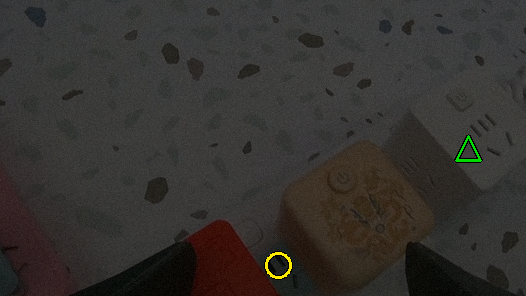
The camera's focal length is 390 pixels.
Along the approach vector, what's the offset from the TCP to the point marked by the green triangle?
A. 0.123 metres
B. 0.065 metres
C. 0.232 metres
B
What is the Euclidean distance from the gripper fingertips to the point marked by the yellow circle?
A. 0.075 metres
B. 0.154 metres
A
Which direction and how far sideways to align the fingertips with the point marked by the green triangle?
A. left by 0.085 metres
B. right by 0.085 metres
B
